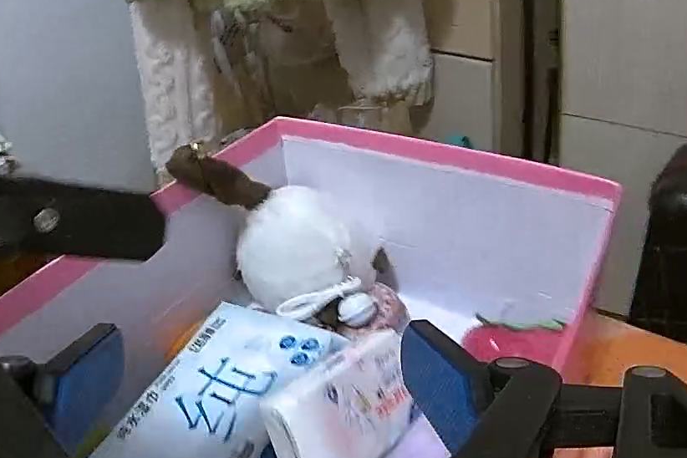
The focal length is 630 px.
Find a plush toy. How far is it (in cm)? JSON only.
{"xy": [301, 254], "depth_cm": 32.0}
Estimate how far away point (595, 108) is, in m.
0.896
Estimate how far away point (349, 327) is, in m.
0.314
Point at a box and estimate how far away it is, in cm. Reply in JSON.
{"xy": [496, 235], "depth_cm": 30.5}
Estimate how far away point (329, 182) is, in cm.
36.7
